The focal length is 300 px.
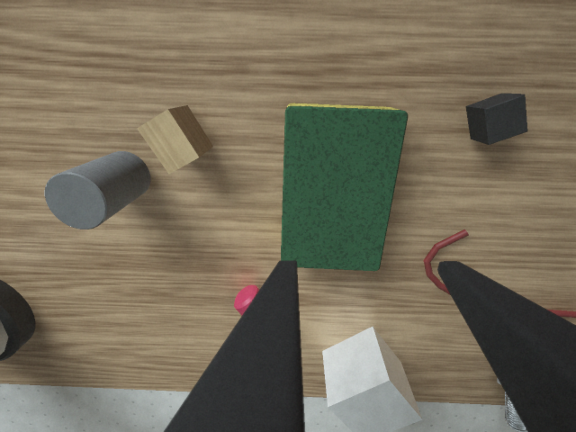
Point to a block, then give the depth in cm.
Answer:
[175,138], 17.3 cm

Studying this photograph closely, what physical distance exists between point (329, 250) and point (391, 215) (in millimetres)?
58

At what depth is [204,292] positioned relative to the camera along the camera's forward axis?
258 millimetres

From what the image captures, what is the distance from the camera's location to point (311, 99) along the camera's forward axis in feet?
0.636

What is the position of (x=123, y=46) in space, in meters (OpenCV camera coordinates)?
(-0.100, -0.104, 0.185)

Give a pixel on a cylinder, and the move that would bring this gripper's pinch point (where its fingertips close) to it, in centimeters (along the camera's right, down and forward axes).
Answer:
(96, 189), offset (-13.1, -3.2, 5.6)

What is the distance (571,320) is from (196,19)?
370 millimetres

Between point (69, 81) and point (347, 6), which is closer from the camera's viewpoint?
point (347, 6)

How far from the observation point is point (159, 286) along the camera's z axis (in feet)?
0.843

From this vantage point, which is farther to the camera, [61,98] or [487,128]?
[61,98]

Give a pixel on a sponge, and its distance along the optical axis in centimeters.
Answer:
(338, 184), 18.5 centimeters

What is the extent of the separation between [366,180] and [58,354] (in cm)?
33.1

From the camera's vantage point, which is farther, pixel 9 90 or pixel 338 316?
pixel 338 316

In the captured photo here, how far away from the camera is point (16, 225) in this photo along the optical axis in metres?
0.237

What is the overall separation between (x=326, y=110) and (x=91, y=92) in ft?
0.501

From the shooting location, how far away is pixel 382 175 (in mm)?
182

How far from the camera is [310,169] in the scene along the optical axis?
0.182 meters

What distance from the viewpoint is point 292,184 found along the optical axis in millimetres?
186

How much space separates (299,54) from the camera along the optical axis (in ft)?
0.603

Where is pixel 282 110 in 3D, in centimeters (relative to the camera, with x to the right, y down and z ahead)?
(-0.4, -6.9, 19.7)
